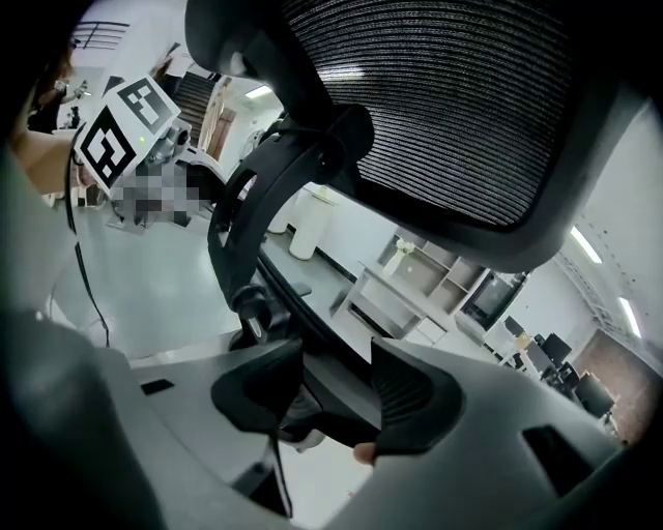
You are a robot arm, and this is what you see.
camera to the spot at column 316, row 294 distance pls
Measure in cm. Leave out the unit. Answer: 152.2
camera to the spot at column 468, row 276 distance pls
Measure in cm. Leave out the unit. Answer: 116.9
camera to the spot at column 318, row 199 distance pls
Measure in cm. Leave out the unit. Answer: 160.7
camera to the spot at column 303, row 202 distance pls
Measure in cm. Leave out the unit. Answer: 204.5
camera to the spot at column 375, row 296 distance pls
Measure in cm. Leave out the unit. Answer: 160.8
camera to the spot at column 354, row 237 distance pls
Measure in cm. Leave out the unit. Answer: 175.5
